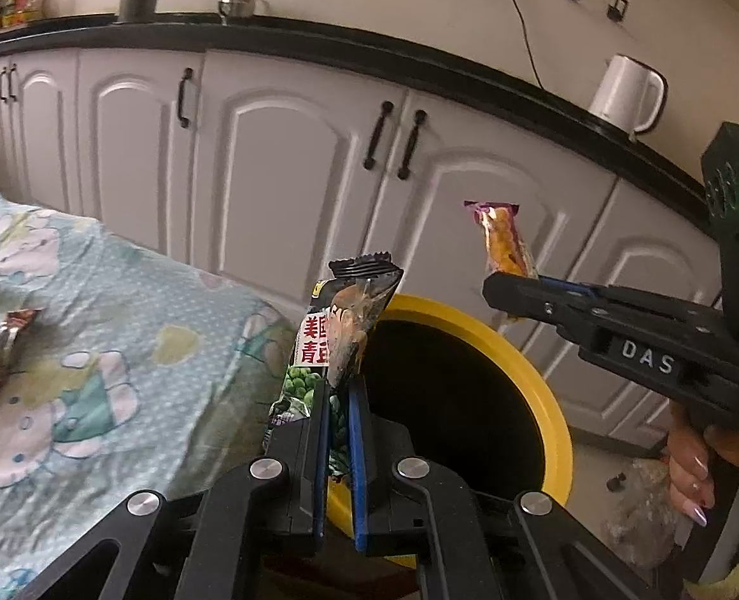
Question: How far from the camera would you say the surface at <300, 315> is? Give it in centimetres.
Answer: Roughly 89.4 cm

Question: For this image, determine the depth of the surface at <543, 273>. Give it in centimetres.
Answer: Roughly 70.5 cm

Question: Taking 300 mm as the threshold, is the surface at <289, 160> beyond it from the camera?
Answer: Yep

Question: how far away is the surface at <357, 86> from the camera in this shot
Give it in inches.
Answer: Roughly 23.3 in

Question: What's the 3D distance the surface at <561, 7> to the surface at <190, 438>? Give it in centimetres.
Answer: Roughly 128.8 cm

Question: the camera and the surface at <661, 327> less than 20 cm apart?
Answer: Yep

